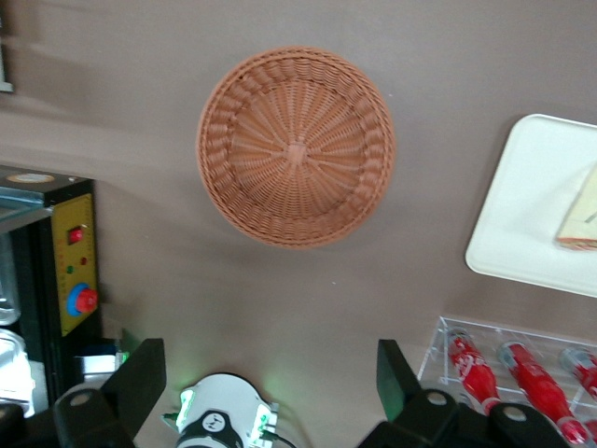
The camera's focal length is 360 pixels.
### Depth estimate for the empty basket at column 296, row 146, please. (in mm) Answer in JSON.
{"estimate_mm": 575}

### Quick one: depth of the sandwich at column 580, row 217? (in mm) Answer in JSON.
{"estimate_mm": 584}

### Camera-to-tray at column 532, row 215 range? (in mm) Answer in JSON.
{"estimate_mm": 589}

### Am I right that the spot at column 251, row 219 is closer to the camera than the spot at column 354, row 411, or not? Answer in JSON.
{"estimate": true}

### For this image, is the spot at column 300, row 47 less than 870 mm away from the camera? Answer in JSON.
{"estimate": true}

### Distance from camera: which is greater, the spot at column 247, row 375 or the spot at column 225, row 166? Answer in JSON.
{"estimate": "spot at column 247, row 375"}

